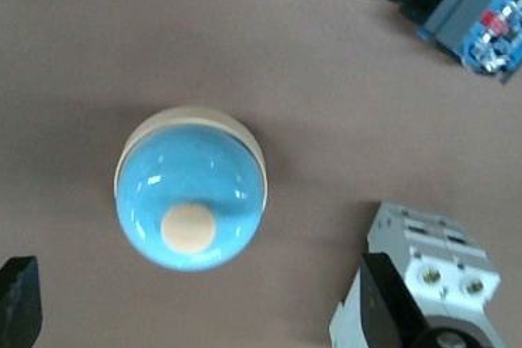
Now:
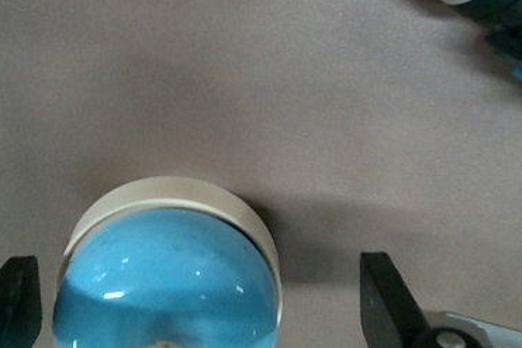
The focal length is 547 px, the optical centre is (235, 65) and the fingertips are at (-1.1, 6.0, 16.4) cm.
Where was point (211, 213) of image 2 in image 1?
[219, 128]
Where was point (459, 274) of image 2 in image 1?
[390, 174]
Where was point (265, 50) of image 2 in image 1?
[252, 19]
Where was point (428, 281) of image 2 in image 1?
[369, 180]
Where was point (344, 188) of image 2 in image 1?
[309, 113]
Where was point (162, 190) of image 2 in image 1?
[185, 114]
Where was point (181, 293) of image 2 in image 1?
[200, 176]
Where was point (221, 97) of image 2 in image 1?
[224, 51]
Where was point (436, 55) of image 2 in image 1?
[368, 22]
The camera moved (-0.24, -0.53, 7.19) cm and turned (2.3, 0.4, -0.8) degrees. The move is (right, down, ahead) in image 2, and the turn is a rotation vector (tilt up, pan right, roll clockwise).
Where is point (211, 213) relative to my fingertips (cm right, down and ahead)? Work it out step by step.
In image 1: (219, 128)
Lens distortion: small
With the camera's turn undone = (219, 128) rotated by (-2.3, -0.4, 0.8) degrees = (214, 150)
Disparity in y = 150 − 213 = -63 px
Pixels from centre = 150 − 65 = 85 px
Depth = (focal length × move down − pixels from centre × move ahead) / disparity = (547 × (-0.53) − 85 × 7.19) / (-63) = (-289.91 − 611.15) / (-63) = -901.06 / (-63) = 14.3 cm
Right of the camera = (x − centre x) × depth / focal length = (211 − 235) × 14.3 / 547 = -0.6 cm
Down from the camera = (y − centre y) × depth / focal length = (213 − 65) × 14.3 / 547 = 3.9 cm
Offset = (right, down, depth) − fingertips = (-0.6, 3.9, 14.3) − (-1.1, 6.0, 16.4) = (0.5, -2.1, -2.1) cm
If I closed now, would that point be between the fingertips? no
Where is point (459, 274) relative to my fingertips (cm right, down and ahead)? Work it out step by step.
In image 1: (390, 174)
Lens distortion: small
With the camera's turn undone = (390, 174) rotated by (-2.3, -0.4, 0.8) degrees = (386, 199)
Disparity in y = 199 − 274 = -75 px
Pixels from centre = 199 − 65 = 134 px
Depth = (focal length × move down − pixels from centre × move ahead) / disparity = (547 × (-0.53) − 134 × 7.19) / (-75) = (-289.91 − 963.46) / (-75) = -1253.37 / (-75) = 16.7 cm
Right of the camera = (x − centre x) × depth / focal length = (459 − 235) × 16.7 / 547 = 6.8 cm
Down from the camera = (y − centre y) × depth / focal length = (274 − 65) × 16.7 / 547 = 6.4 cm
Offset = (right, down, depth) − fingertips = (6.8, 6.4, 16.7) − (-1.1, 6.0, 16.4) = (7.9, 0.4, 0.3) cm
If I closed now, would that point be between the fingertips? no
